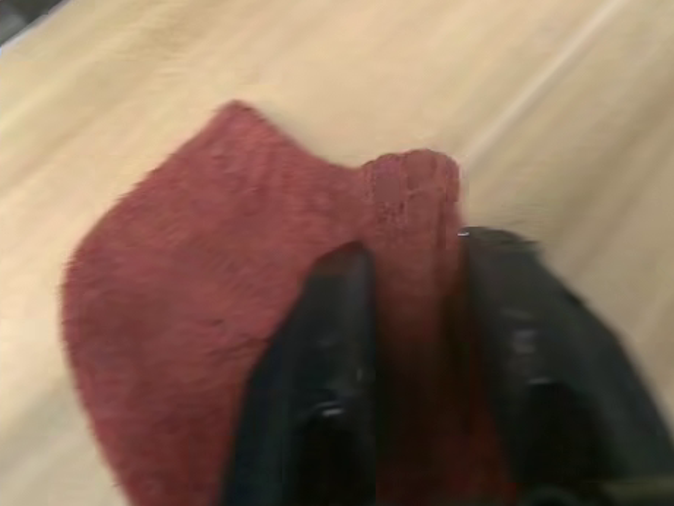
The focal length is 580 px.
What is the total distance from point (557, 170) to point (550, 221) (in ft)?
0.048

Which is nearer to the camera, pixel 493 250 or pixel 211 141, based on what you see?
pixel 493 250

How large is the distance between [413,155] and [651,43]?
0.306 feet

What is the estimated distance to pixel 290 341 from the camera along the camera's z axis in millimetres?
77

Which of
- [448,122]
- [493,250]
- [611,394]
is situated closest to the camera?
[611,394]

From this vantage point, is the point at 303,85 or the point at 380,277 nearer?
the point at 380,277

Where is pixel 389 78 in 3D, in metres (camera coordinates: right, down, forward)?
(0.014, -0.047, 0.152)

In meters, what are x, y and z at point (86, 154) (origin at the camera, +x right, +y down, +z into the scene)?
(-0.064, -0.026, 0.152)

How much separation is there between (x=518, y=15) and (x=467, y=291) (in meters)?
0.108

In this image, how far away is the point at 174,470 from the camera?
93mm

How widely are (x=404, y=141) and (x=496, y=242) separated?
0.182 ft

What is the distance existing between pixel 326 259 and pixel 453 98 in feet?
0.243

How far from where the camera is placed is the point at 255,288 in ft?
0.351

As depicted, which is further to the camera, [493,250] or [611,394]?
[493,250]

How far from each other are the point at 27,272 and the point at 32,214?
0.051 ft

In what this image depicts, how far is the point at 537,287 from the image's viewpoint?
0.078 m

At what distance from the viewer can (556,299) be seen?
0.076 metres

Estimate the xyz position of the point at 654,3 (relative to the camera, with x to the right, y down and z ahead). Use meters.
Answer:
(0.091, -0.071, 0.155)

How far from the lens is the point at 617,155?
13.8cm

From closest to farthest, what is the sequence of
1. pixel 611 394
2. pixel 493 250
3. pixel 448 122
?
1. pixel 611 394
2. pixel 493 250
3. pixel 448 122

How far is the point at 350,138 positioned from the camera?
0.144m

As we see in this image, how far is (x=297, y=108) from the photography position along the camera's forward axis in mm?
150

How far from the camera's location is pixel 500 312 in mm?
73
